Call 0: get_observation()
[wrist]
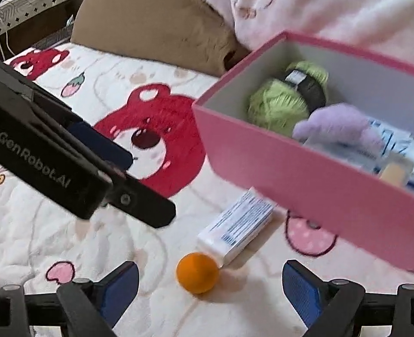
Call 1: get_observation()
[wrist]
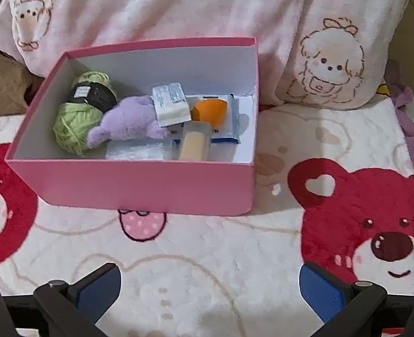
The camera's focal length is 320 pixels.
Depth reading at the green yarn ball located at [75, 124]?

Approximately 0.391 m.

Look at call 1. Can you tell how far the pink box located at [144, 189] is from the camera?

Approximately 0.332 m.

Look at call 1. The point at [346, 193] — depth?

Approximately 0.355 m.

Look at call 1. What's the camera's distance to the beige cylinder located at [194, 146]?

Approximately 0.381 m.

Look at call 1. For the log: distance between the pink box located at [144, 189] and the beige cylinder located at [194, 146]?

Approximately 0.085 m.

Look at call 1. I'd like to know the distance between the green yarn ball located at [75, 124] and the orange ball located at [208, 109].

Approximately 0.173 m.

